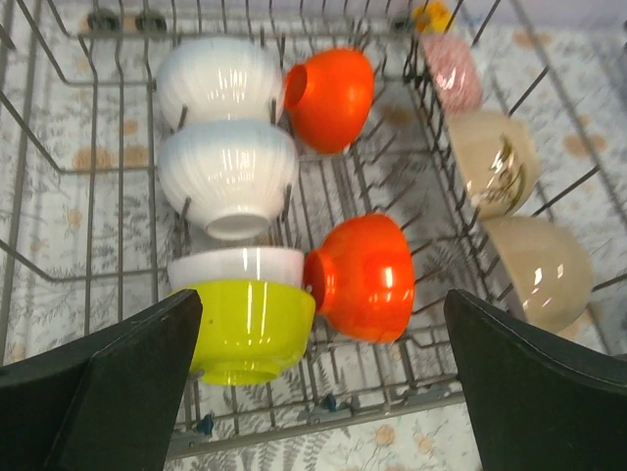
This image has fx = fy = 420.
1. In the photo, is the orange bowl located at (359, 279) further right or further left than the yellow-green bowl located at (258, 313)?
right
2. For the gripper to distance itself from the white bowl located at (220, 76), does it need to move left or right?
right
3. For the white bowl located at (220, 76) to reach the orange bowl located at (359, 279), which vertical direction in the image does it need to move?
down
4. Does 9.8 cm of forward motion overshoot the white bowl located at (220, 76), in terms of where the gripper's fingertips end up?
No
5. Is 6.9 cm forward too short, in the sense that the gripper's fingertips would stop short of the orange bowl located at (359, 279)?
Yes
